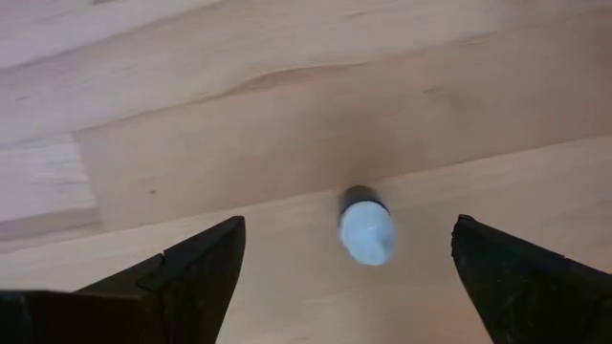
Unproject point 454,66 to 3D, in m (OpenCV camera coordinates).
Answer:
(0.058, -0.043, 0.122)

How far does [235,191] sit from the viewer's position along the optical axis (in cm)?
13.4

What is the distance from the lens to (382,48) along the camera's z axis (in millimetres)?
122

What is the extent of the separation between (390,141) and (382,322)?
82 millimetres

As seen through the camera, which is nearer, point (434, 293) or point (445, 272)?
point (445, 272)

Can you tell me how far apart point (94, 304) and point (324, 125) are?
0.329 feet

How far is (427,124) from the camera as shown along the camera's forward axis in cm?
12.6

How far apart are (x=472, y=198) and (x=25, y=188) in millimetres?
197

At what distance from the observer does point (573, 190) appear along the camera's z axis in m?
0.13

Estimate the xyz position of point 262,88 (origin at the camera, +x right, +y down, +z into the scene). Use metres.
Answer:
(-0.019, -0.035, 0.126)

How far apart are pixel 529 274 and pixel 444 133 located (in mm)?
73

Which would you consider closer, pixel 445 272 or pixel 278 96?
pixel 445 272

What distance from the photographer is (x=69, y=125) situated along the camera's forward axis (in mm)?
132

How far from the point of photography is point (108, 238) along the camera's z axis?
0.14 meters

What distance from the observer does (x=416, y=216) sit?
0.434ft

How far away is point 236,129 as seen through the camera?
12.9 cm
